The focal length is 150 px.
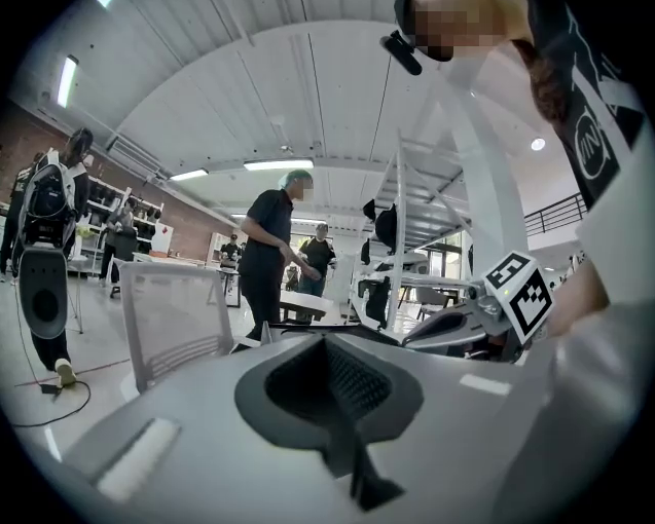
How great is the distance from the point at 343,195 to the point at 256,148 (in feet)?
7.28

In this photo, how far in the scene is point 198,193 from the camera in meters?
3.90

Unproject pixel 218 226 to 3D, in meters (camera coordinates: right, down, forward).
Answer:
(-3.901, -1.266, 4.790)

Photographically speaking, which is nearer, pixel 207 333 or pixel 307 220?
pixel 207 333

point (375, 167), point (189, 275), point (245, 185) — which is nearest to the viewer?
point (189, 275)

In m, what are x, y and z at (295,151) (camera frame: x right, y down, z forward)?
(-0.545, -1.916, 2.308)

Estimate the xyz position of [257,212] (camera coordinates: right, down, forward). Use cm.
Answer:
(-45.6, -32.6, 93.2)

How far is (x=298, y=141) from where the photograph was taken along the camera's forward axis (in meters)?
2.07

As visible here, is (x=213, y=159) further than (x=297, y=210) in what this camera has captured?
No

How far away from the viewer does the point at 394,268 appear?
0.76m

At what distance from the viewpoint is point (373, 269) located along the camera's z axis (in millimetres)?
1430

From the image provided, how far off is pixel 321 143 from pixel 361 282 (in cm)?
253.4

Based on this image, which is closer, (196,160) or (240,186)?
(196,160)

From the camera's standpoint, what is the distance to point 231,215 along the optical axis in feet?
15.23

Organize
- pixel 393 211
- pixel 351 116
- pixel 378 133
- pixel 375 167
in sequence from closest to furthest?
pixel 393 211, pixel 351 116, pixel 378 133, pixel 375 167

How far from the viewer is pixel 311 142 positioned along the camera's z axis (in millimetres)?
2083

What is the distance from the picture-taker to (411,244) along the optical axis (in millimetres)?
1661

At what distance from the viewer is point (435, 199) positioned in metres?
1.38

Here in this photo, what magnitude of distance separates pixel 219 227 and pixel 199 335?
568.0cm

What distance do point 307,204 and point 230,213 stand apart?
2.69 metres

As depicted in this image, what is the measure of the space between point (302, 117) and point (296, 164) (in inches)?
27.82

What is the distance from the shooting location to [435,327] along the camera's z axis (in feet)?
0.61

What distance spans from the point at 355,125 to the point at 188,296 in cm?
250.2
